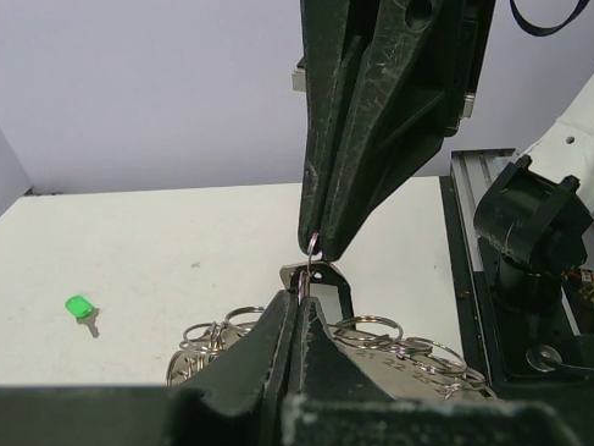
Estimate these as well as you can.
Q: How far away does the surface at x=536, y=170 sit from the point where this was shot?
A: Roughly 39.8 cm.
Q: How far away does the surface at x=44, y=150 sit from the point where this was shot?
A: Roughly 84.1 cm.
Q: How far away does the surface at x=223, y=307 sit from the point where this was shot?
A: Roughly 55.1 cm.
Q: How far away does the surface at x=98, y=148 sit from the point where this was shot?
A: Roughly 82.2 cm.
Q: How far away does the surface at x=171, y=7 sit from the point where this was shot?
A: Roughly 66.4 cm.
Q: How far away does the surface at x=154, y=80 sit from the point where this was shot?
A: Roughly 73.0 cm.
